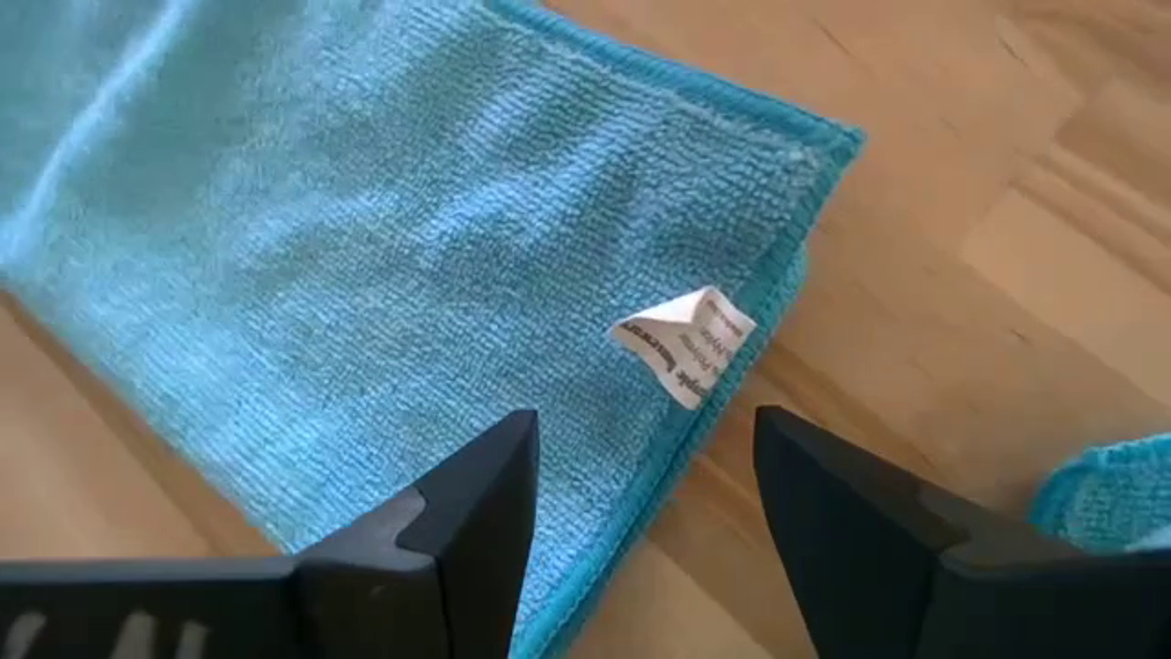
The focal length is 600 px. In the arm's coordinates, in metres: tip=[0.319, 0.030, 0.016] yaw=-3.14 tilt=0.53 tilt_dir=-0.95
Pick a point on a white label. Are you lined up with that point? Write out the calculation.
White label: at (687, 343)
Spot straight below the gripper: (676, 422)
Error right in the picture ≈ 0.005 m
Error up in the picture ≈ 0.017 m
Picture right, in the arm's axes = (cos(yaw), sin(yaw)) = (cos(-3.14), sin(-3.14)) = (-1.000, -0.002)
Picture up, in the arm's axes = (-sin(yaw), cos(yaw)) = (0.002, -1.000)
Move = error right × picture right + error up × picture up = 0.005 × (-1.000, -0.002) + 0.017 × (0.002, -1.000) = (-0.005, -0.017) m
Goal = tip + move = (0.319, 0.030) + (-0.005, -0.017) = (0.314, 0.013) m
Distance to move = √((-0.005)² + (-0.017)²) = 0.018 m
Lined up (within 0.02 m)? 0.018 < 0.02, so yes
